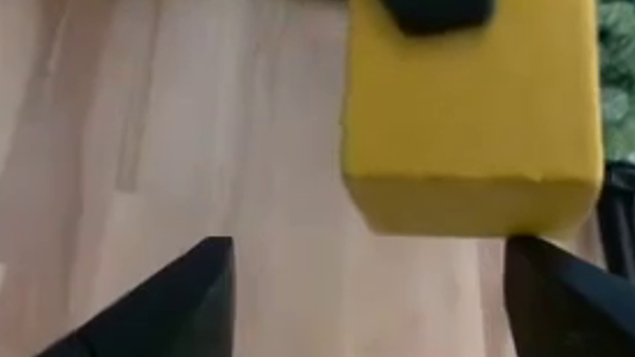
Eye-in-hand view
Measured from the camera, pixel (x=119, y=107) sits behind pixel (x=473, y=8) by 32.6 cm.
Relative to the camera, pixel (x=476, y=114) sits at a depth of 9.7 cm.
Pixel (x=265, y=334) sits 40.0 cm from the camera.
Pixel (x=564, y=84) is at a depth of 9.7 cm.
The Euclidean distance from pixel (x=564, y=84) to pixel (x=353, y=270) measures 34.3 cm.
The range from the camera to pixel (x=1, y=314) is 35.8 cm.
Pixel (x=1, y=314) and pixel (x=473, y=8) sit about 32.2 cm from each other.
